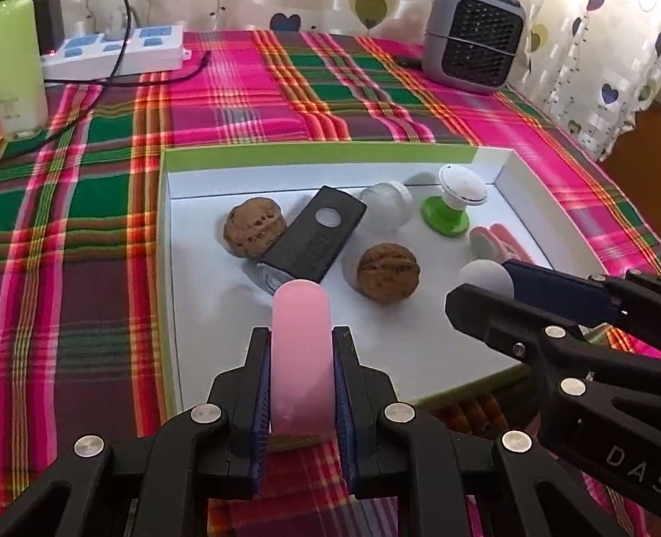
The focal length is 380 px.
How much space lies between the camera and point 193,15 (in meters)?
0.39

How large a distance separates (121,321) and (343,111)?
0.24 meters

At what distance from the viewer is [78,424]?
121mm

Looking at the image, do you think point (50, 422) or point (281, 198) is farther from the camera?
point (281, 198)

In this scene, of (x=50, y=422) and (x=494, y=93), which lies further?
(x=494, y=93)

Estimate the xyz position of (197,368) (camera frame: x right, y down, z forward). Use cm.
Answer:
(-5.4, 4.2, 14.9)

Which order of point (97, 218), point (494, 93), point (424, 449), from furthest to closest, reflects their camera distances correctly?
point (494, 93) → point (97, 218) → point (424, 449)

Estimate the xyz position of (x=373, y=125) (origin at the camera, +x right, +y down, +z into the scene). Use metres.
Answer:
(0.035, -0.113, 0.289)

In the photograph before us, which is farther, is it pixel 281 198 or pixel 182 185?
pixel 281 198

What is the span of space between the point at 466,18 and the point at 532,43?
1.140 feet

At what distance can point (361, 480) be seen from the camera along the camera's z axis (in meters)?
0.07

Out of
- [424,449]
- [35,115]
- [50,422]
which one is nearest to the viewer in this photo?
[424,449]

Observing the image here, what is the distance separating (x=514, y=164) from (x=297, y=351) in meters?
0.23

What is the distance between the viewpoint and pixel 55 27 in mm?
243

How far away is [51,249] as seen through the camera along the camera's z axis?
16.4 centimetres

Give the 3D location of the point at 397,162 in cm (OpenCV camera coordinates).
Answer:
(4.2, -6.5, 23.0)

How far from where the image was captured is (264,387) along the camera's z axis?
9.5 centimetres

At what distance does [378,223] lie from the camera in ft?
0.68

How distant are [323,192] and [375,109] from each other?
0.16 metres

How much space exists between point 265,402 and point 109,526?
4.9cm

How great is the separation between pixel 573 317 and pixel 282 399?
0.397 ft

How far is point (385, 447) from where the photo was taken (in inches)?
2.97

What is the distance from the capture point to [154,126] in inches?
9.46
